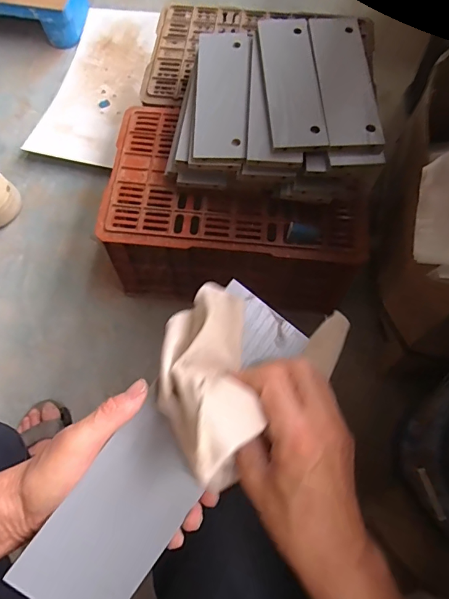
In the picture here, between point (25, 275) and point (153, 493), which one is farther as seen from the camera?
point (25, 275)

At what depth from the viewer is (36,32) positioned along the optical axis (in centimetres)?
111.6

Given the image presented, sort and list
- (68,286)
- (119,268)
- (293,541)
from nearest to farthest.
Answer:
(293,541)
(119,268)
(68,286)

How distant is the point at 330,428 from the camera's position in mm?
285

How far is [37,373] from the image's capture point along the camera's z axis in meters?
0.842

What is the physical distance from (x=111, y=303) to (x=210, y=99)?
45.9 cm

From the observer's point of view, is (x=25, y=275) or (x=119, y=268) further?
(x=25, y=275)

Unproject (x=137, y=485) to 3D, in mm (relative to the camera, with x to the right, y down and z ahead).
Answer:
(-65, 140, 318)

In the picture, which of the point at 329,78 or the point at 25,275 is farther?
the point at 25,275

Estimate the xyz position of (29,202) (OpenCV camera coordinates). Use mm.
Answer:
(-449, -223, 977)

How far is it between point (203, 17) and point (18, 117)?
1.758ft

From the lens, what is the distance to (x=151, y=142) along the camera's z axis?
76.6cm

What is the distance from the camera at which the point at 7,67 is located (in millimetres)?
1144

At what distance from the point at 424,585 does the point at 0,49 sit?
4.942 feet

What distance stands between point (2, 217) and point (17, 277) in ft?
0.460

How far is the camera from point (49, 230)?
0.961 meters

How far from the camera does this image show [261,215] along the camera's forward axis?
712 mm

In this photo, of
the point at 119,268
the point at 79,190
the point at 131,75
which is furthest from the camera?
the point at 131,75

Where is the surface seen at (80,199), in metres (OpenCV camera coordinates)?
(-0.335, -0.232, 0.986)

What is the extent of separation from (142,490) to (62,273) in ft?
2.264

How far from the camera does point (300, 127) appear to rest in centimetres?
62.0

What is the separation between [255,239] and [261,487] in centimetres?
47.0

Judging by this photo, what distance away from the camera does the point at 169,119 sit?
0.783 metres
